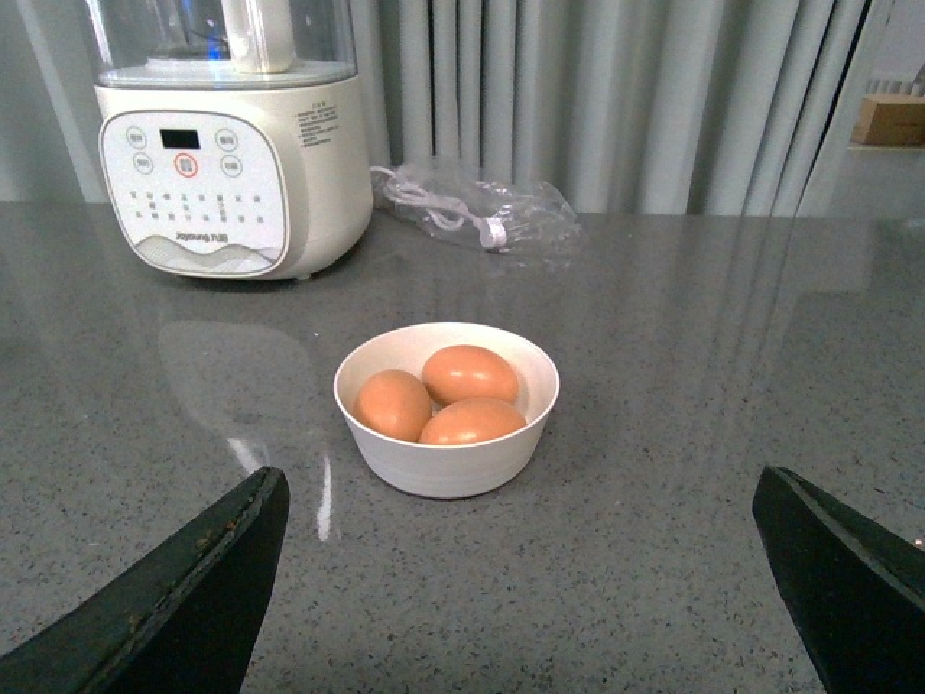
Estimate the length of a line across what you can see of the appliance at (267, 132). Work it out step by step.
Actual span ~ 21.1 cm
Endpoints: (101, 147), (363, 124)
Span in pixels = sqrt((363 - 101)**2 + (147 - 124)**2) = 263 px
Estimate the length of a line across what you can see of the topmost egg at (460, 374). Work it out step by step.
Actual span ~ 5.4 cm
Endpoints: (422, 376), (515, 372)
Span in pixels = sqrt((515 - 422)**2 + (376 - 372)**2) = 93 px
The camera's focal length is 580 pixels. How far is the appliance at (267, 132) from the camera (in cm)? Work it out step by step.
Distance = focal length * actual span / span in pixels = 580 * 21.1 / 263 = 46.5 cm
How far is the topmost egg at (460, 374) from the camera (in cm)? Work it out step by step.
Distance = focal length * actual span / span in pixels = 580 * 5.4 / 93 = 33.7 cm
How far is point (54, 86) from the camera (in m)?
0.654
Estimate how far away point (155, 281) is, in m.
0.536
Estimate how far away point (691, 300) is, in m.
0.501
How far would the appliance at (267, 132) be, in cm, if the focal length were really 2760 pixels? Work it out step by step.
Distance = focal length * actual span / span in pixels = 2760 * 21.1 / 263 = 221.4 cm
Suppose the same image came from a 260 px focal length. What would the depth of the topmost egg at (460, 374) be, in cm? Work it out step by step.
Distance = focal length * actual span / span in pixels = 260 * 5.4 / 93 = 15.1 cm
